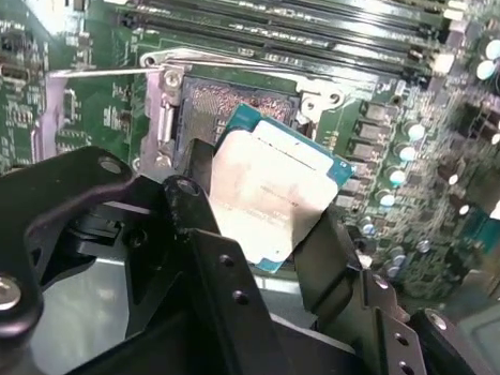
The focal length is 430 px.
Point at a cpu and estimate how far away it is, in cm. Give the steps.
Location: (272, 193)
Edges: (213, 155), (315, 223)
Size in pixels = sqrt((315 - 213)^2 + (223 - 155)^2) = 123 px
Real size: about 4.3 cm
Distance from the camera = focal length * real size / size in pixels = 430 * 4.3 / 123 = 15.0 cm
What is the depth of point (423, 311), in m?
0.116
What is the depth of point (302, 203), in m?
0.148
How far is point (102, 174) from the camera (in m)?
0.101
